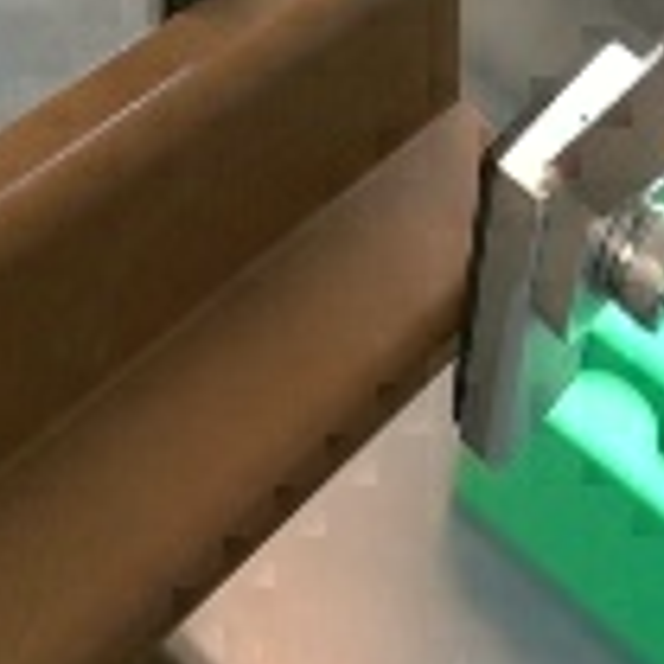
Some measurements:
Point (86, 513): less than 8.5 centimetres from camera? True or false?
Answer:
false
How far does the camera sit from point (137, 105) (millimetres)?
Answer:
Somewhere near 137 millimetres.
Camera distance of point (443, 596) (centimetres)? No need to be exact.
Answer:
That's 36 centimetres.
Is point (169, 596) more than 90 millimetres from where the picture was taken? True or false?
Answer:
true
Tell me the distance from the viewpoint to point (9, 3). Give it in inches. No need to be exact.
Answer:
Point (9, 3) sits about 19 inches away.
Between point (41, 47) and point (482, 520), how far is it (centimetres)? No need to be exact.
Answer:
About 27 centimetres apart.
